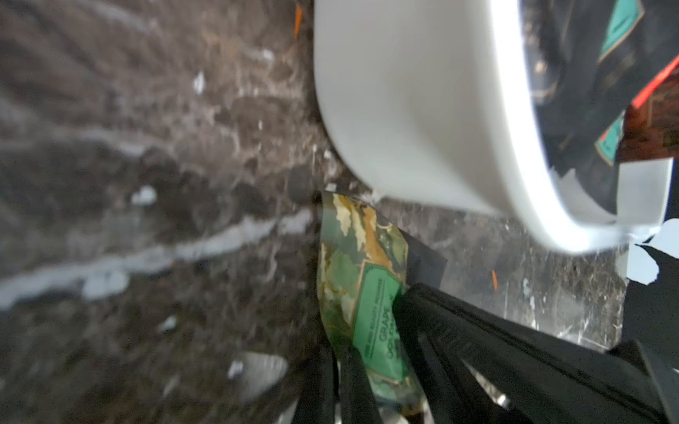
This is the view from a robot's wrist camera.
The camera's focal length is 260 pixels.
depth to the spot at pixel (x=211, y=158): 72 mm.
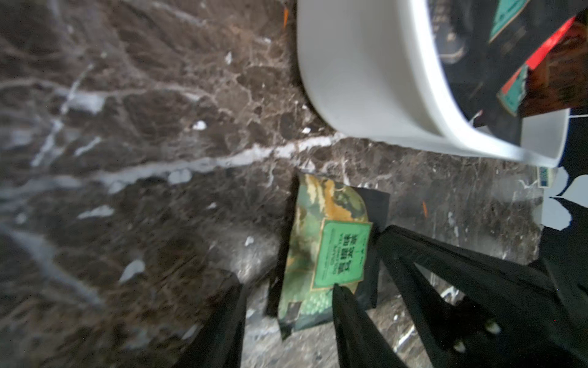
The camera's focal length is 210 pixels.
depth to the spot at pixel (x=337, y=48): 74 mm.
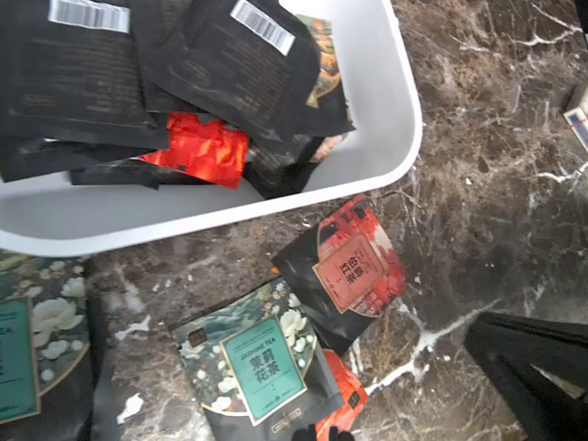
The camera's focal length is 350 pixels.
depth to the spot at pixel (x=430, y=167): 314 mm.
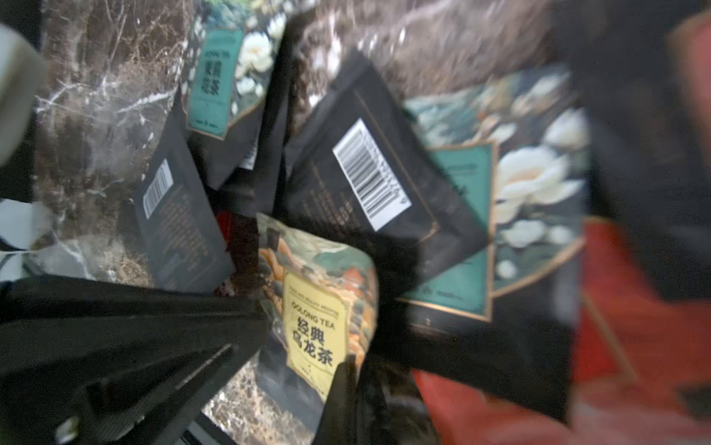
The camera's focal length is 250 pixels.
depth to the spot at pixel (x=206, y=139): 126 mm.
